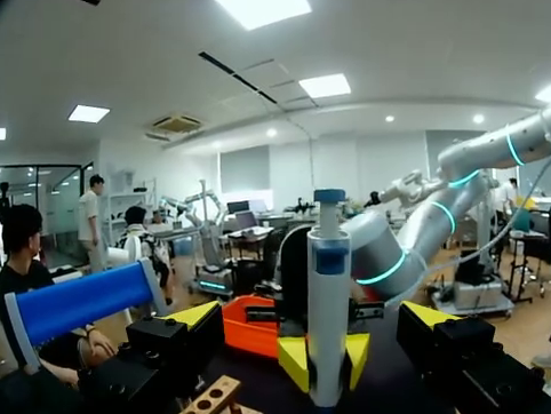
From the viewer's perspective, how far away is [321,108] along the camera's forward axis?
12.056 ft

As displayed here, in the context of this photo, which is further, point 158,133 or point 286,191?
point 286,191

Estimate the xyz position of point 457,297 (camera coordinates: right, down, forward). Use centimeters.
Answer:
(152.3, 77.4, 152.4)

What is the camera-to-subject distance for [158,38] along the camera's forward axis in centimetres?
159.6

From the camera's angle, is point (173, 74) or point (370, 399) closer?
point (370, 399)

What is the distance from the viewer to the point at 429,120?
3706 mm

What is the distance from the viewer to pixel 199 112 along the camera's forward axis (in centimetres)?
364.3

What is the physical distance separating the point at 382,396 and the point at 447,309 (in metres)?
1.876

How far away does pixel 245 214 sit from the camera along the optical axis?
118.00 inches

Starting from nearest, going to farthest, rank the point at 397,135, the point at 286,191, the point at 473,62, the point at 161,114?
the point at 473,62, the point at 161,114, the point at 397,135, the point at 286,191

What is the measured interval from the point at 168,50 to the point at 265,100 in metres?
1.800

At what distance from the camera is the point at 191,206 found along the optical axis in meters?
2.941

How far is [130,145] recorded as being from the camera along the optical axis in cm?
436.8

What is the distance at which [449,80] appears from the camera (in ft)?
7.454

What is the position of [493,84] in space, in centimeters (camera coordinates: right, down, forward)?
(285.2, -175.9, 195.7)

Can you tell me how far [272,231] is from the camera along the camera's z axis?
2.527 metres

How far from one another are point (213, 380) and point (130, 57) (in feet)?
8.710

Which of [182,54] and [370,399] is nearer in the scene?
[370,399]

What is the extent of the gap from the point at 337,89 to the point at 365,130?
210.0 centimetres

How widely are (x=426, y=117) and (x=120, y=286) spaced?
4705mm

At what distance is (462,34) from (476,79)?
113.0 centimetres

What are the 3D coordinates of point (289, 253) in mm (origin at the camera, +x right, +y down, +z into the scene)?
(14, 46, 239)

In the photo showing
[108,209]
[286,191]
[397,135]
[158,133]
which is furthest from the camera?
[286,191]
